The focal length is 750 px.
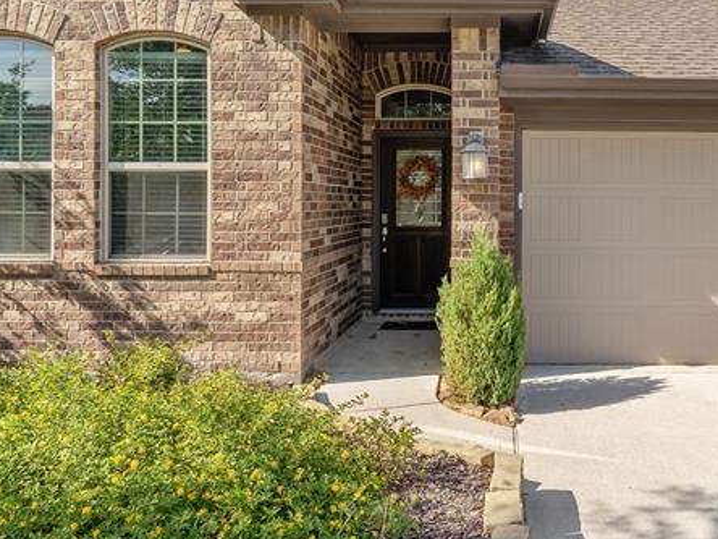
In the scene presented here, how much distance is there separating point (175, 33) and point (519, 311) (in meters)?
3.61

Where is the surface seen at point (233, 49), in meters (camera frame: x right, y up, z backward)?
(-0.99, 1.82, -6.26)

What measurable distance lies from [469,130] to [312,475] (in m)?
3.75

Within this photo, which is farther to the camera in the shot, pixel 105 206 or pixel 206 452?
pixel 105 206

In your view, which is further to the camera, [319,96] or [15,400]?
[319,96]

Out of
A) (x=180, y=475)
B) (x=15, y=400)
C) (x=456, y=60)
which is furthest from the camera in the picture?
(x=456, y=60)

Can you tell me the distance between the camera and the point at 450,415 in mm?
5622

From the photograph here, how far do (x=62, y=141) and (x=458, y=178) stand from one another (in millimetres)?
3271

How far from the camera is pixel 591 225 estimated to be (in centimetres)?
685

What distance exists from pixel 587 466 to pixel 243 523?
2354 millimetres

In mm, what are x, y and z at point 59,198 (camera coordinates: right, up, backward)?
(-2387, 616, -6625)

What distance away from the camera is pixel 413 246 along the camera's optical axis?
9.65m

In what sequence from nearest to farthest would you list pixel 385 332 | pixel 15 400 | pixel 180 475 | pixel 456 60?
pixel 180 475, pixel 15 400, pixel 456 60, pixel 385 332

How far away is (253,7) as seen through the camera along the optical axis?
6.16 m

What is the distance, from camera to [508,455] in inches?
168

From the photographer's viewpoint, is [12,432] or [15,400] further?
[15,400]

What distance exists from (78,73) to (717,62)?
5.67 metres

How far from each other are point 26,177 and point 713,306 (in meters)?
6.22

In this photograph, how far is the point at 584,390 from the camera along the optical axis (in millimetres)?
6192

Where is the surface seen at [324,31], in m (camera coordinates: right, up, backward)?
(-0.29, 2.19, -6.84)

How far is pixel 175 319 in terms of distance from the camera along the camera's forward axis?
259 inches

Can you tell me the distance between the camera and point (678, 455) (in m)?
4.64

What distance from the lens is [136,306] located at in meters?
6.61
